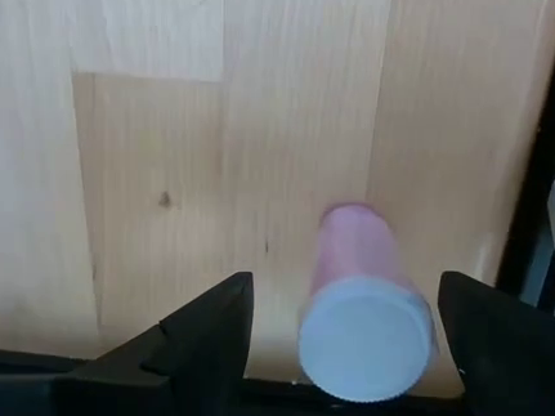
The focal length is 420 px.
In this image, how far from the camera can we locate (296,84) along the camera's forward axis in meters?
0.129

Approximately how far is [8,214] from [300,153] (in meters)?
0.107

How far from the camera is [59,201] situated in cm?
15.0

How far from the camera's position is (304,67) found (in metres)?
0.127

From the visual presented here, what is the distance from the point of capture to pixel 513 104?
123mm

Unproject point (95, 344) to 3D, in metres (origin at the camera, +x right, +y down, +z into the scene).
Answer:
(-0.072, 0.054, 0.169)

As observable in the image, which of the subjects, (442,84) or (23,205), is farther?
(23,205)

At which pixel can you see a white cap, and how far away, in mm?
[361, 305], 78 mm

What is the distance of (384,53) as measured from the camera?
0.403 feet

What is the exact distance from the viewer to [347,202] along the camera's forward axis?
139mm

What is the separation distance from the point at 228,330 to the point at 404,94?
87 millimetres

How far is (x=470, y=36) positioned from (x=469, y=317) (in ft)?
0.271

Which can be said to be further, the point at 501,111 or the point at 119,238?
the point at 119,238

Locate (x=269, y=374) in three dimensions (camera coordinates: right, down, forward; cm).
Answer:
(-0.3, 6.6, 16.5)

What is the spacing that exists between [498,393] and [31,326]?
0.169 meters

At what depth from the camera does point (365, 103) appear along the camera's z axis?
128 mm

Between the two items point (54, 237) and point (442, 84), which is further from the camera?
point (54, 237)

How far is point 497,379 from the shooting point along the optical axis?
0.240 ft
